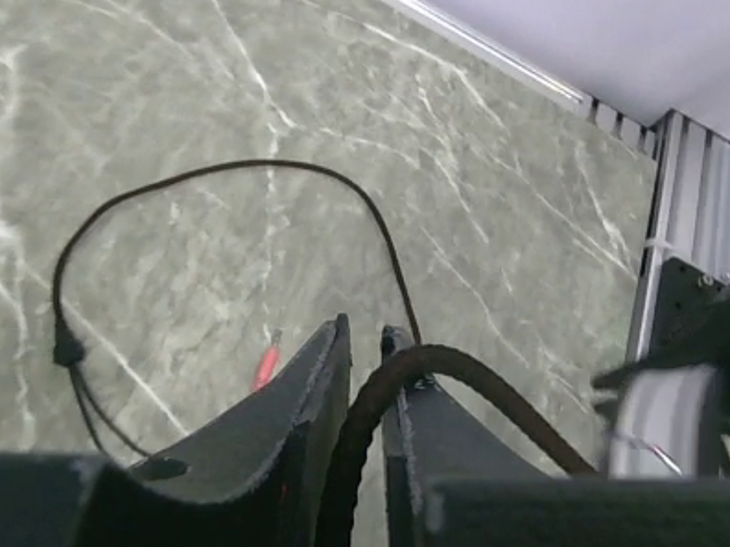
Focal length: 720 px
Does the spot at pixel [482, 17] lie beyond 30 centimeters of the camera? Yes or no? yes
